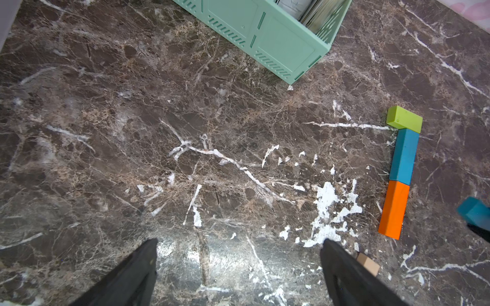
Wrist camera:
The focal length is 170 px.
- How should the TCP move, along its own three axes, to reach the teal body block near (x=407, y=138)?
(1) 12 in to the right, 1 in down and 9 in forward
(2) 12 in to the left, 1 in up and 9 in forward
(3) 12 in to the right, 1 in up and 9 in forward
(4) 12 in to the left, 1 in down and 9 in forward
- 1
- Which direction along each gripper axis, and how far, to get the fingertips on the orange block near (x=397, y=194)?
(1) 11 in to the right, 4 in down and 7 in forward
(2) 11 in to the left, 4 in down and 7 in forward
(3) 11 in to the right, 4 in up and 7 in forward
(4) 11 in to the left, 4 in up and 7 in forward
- 1
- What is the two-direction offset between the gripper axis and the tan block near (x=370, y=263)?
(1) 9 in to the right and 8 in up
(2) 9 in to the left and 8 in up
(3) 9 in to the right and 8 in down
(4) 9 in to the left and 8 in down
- 3
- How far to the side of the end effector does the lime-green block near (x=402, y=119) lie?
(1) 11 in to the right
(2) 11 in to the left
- 1
